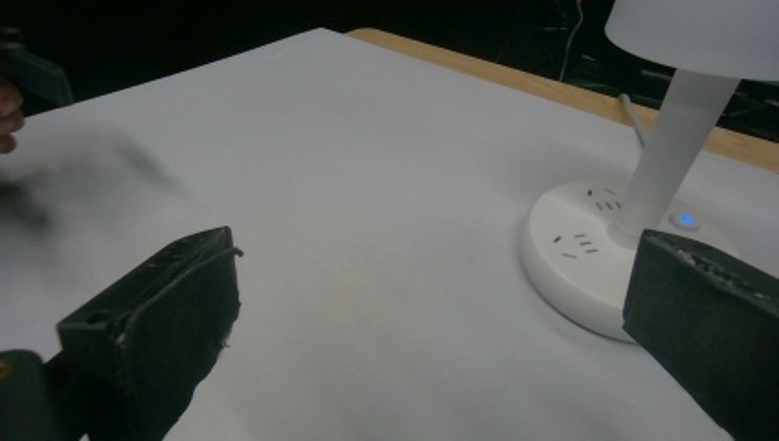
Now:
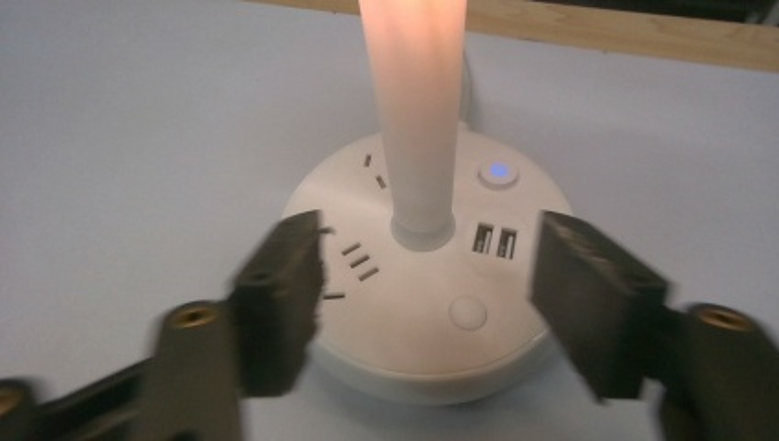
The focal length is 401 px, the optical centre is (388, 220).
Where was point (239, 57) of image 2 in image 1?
[480, 115]
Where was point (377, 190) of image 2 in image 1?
[597, 210]
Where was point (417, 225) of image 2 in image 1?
[632, 230]
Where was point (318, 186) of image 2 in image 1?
[557, 198]
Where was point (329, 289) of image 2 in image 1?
[566, 251]
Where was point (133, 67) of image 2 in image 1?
[406, 104]
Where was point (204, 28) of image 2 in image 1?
[454, 91]
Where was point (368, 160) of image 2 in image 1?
[590, 193]
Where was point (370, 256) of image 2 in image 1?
[592, 242]
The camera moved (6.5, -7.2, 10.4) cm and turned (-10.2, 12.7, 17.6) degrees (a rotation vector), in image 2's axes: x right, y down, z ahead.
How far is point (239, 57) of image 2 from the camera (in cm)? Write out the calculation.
Match in image 1: (480, 115)
Lens distortion: small
With the camera's turn undone = (480, 115) rotated by (10.2, -12.7, -17.6) degrees = (345, 27)
Parallax in x = 345 - 239 = 106 px
Pixels from centre = 345 - 388 = -43 px
Depth = (focal length * move right - pixels from centre * move ahead) / parallax = (401 * 6.5 - (-43) * 10.4) / 106 = (2606.5 - (-447.2)) / 106 = 3053.7 / 106 = 28.8 cm
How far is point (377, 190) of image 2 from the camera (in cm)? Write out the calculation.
Match in image 1: (597, 210)
Lens distortion: small
With the camera's turn undone = (597, 210) rotated by (10.2, -12.7, -17.6) degrees = (478, 95)
Parallax in x = 478 - 377 = 101 px
Pixels from centre = 478 - 388 = 90 px
Depth = (focal length * move right - pixels from centre * move ahead) / parallax = (401 * 6.5 - 90 * 10.4) / 101 = (2606.5 - 936) / 101 = 1670.5 / 101 = 16.5 cm
